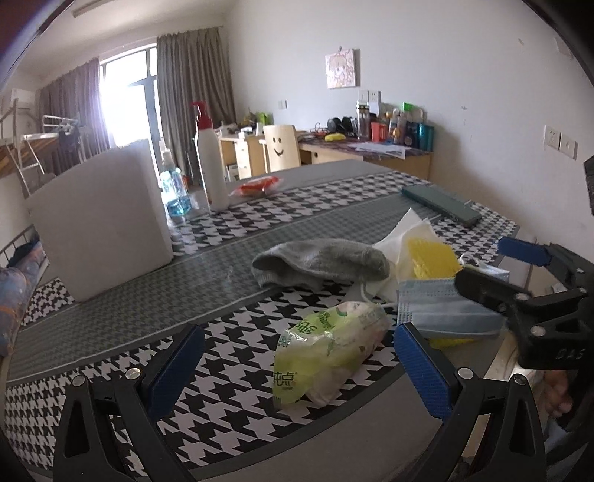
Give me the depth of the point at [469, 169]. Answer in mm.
The point at [469, 169] sits about 836 mm away.

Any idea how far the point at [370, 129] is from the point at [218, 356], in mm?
roughly 1337 mm

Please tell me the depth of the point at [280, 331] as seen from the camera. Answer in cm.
Roughly 17.4 cm from the viewpoint.

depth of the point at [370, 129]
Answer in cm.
About 111.2 cm.

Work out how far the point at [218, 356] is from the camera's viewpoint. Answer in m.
Maybe 0.155 m.

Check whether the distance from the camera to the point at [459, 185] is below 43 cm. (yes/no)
no

